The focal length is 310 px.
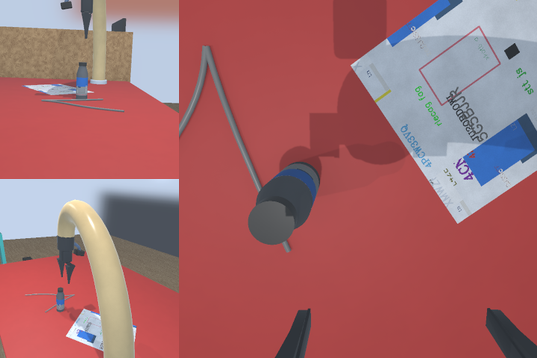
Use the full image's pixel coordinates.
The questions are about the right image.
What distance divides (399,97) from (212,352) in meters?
0.370

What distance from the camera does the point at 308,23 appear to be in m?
0.303

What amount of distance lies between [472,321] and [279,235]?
294 mm

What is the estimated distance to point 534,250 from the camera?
36.2 cm

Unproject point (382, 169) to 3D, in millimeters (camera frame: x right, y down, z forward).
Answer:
(26, -10, 335)

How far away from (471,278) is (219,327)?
0.998 ft

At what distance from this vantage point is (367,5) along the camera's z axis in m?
0.302

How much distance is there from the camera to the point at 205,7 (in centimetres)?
29.6

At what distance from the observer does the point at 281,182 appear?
0.232m

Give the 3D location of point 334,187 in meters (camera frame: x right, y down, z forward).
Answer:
(-0.026, 0.008, 0.336)

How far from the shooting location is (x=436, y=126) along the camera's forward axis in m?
0.328

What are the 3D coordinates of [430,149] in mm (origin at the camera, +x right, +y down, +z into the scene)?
(79, -32, 333)

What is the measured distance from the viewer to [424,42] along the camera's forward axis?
1.020 ft

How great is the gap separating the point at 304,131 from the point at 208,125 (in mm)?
99

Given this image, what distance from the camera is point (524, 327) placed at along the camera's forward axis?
38.2 cm

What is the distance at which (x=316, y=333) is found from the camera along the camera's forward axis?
0.371m

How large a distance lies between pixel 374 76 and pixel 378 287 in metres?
0.238
